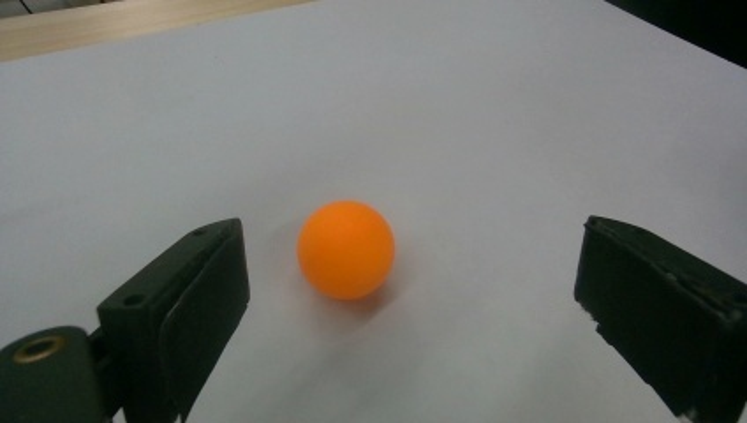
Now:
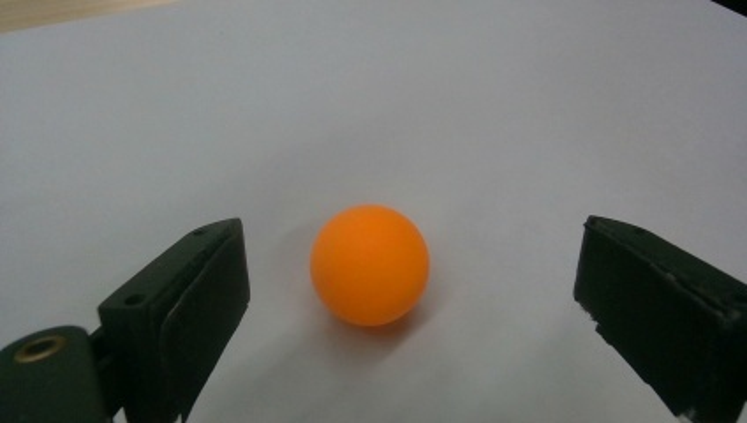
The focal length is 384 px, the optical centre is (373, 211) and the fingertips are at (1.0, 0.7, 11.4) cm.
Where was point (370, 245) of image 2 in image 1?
[346, 234]
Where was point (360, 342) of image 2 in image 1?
[338, 313]
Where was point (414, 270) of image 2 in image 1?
[384, 256]
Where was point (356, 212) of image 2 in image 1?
[335, 208]
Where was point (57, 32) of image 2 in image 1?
[59, 59]
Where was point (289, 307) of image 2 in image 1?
[279, 290]
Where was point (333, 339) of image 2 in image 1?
[317, 313]
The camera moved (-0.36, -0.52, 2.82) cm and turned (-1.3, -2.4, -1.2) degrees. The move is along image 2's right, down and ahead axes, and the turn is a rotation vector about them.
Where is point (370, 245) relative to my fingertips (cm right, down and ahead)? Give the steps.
In image 1: (346, 234)
Lens distortion: small
Corrected for the turn = (346, 234) rotated by (1.3, 2.4, 1.2) degrees = (362, 225)
Shift in y = 225 - 245 = -20 px
Pixels from centre = 225 - 211 = 14 px
Depth = (focal length * move down - pixels from centre * move ahead) / shift = (384 * (-0.52) - 14 * 2.82) / (-20) = (-199.68 - 39.48) / (-20) = -239.16 / (-20) = 12.0 cm
Right of the camera = (x - centre x) * depth / focal length = (370 - 373) * 12.0 / 384 = -0.1 cm
Down from the camera = (y - centre y) * depth / focal length = (245 - 211) * 12.0 / 384 = 1.1 cm
From the fingertips = (right, down, depth) - fingertips = (-0.1, 1.1, 12.0) - (1.0, 0.7, 11.4) = (-1.1, 0.4, 0.6) cm
Would the fingertips close on that exact spot? maybe
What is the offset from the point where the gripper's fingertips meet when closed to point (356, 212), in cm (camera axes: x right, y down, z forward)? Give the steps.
In image 1: (335, 208)
Lens distortion: small
Corrected for the turn = (335, 208) rotated by (1.3, 2.4, 1.2) degrees = (351, 199)
Shift in y = 199 - 212 = -13 px
Pixels from centre = 199 - 211 = -12 px
Depth = (focal length * move down - pixels from centre * move ahead) / shift = (384 * (-0.52) - (-12) * 2.82) / (-13) = (-199.68 - (-33.84)) / (-13) = -165.84 / (-13) = 12.8 cm
Right of the camera = (x - centre x) * depth / focal length = (356 - 373) * 12.8 / 384 = -0.6 cm
Down from the camera = (y - centre y) * depth / focal length = (212 - 211) * 12.8 / 384 = 0.0 cm
From the fingertips = (right, down, depth) - fingertips = (-0.6, 0.0, 12.8) - (1.0, 0.7, 11.4) = (-1.6, -0.7, 1.4) cm
Would the fingertips close on that exact spot? no
